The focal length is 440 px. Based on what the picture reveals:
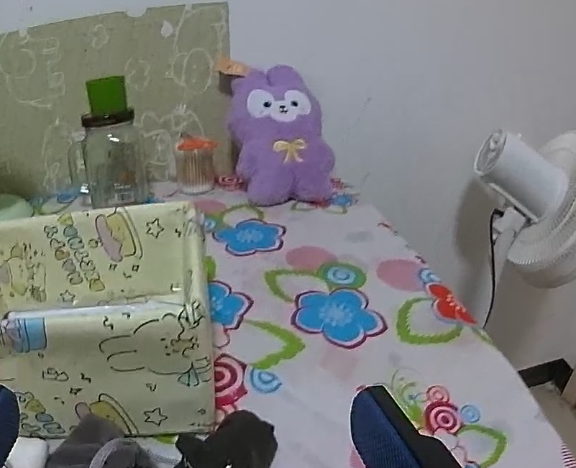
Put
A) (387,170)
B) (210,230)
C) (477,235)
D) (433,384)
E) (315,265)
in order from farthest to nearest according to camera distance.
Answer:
(477,235)
(387,170)
(210,230)
(315,265)
(433,384)

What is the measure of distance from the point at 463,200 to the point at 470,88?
0.220m

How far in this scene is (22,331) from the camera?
7.43 inches

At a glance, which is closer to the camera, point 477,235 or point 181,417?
point 181,417

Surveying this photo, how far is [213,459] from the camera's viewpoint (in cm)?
19.3

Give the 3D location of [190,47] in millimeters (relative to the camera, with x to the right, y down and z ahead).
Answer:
(-136, -285, 621)

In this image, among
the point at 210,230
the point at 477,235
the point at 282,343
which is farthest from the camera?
the point at 477,235

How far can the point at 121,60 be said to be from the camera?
0.603 metres

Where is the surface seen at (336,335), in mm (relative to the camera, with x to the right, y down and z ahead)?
(40, 79, 345)

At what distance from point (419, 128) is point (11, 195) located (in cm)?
69.9

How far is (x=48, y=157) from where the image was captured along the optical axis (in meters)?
0.630

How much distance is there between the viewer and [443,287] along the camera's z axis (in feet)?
1.361

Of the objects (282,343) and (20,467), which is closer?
(20,467)

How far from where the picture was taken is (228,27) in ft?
2.039

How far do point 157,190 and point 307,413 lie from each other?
0.469m

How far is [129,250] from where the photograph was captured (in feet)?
1.100

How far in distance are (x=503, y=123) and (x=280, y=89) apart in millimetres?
480

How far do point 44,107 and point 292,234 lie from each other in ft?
1.432

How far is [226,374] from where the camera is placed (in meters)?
0.302

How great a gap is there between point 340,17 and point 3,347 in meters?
0.661

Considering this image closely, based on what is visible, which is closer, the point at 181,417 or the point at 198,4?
the point at 181,417

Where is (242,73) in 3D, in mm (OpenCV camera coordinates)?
(-59, -239, 630)

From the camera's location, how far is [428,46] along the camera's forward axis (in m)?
0.703
